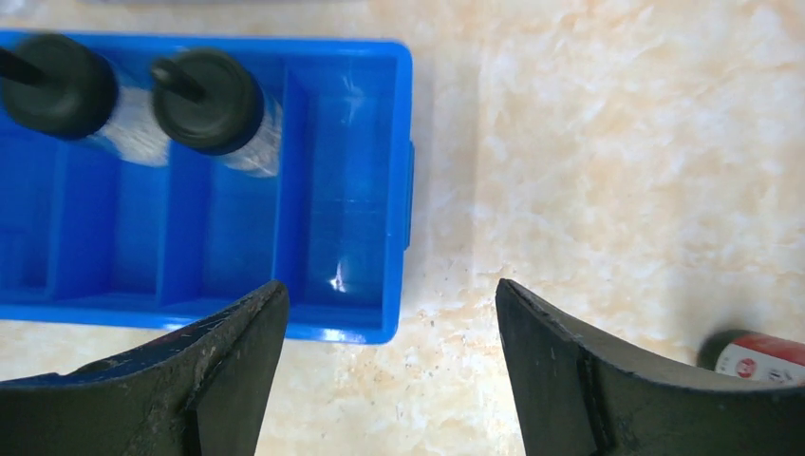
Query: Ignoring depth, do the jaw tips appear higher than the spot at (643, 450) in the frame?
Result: yes
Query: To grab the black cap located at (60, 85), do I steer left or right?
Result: left
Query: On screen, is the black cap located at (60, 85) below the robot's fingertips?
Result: no
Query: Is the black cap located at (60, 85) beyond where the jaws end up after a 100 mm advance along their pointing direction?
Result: yes
